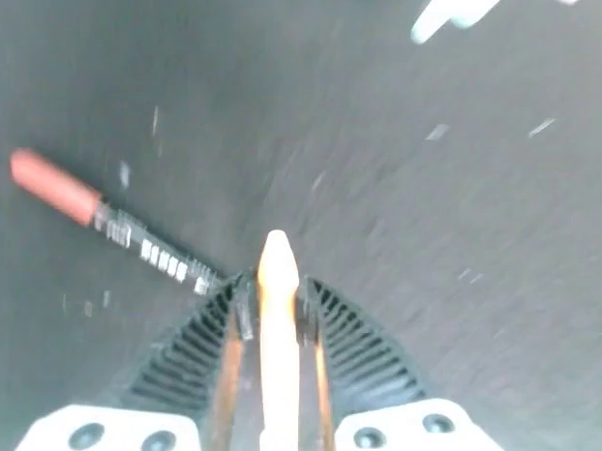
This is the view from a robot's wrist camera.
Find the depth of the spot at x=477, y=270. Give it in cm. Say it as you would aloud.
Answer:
twenty-six centimetres
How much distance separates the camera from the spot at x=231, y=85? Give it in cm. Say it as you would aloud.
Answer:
twenty-four centimetres
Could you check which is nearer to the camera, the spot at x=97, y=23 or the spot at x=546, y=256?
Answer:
the spot at x=97, y=23
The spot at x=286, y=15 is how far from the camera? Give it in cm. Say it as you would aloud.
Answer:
twenty-four centimetres
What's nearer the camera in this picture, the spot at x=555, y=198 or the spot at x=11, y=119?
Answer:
the spot at x=11, y=119
